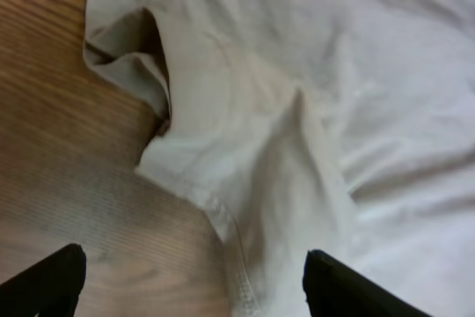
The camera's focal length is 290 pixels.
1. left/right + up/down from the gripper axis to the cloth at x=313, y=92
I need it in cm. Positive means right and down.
[7.9, -2.9]
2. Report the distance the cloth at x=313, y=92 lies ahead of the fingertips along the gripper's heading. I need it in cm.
12.1
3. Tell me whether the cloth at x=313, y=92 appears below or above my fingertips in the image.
Above.
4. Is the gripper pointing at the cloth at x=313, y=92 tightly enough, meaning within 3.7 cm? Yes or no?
No.
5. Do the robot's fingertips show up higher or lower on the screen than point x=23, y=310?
Higher.
